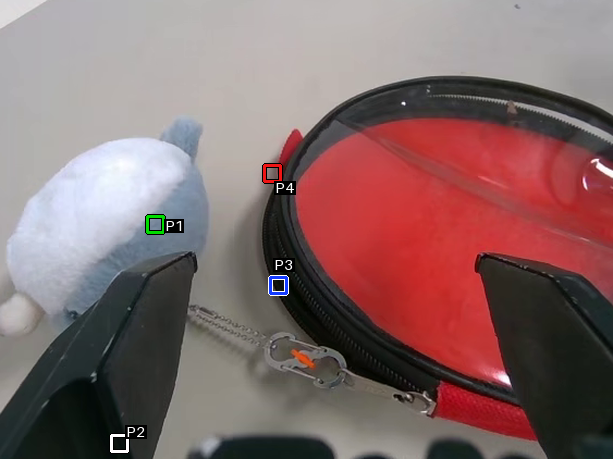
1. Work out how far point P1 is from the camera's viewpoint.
15.2 centimeters
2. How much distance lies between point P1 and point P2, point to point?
9.8 centimeters
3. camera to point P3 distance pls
17.6 centimeters
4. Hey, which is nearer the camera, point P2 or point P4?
Point P2
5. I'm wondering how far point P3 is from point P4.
7.6 centimeters
